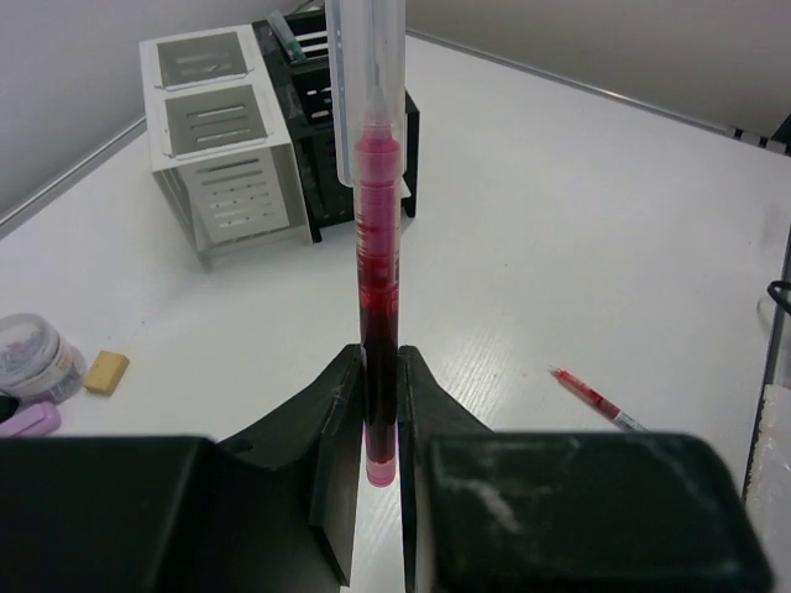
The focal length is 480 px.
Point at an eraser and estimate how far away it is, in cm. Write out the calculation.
Pixel: (108, 367)
Opposite edges: (94, 392), (116, 353)
Span in pixels = sqrt((116 - 94)^2 + (392 - 353)^2) = 45 px
Actual span: about 3.5 cm
Distance = focal length * actual span / span in pixels = 480 * 3.5 / 45 = 37.3 cm
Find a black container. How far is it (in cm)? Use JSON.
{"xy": [300, 83], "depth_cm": 43.0}
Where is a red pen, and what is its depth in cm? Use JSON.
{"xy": [566, 379], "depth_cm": 40.2}
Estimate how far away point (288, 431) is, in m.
0.083
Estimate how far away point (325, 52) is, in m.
0.506
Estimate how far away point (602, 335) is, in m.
0.429
